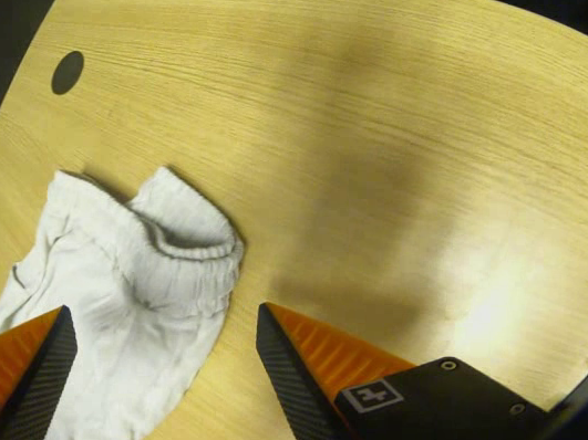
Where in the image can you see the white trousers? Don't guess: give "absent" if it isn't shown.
120,311
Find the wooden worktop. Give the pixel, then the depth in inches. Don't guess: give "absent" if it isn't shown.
396,121, 7.8 inches
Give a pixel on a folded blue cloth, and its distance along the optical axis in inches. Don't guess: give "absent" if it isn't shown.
absent
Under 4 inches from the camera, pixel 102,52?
no
